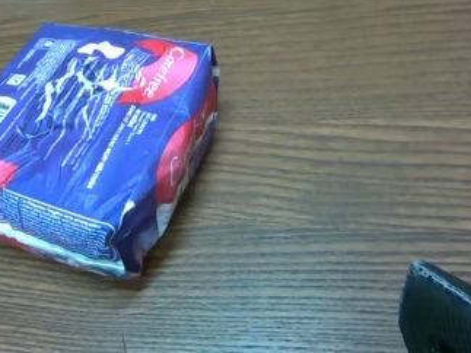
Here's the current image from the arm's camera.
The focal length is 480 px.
Query: Checking alignment with the purple pack at column 61, row 167: does the arm go left or right?
Result: Left.
Query: How far is the purple pack at column 61, row 167 from me, looking through this camera?
Result: 216mm.
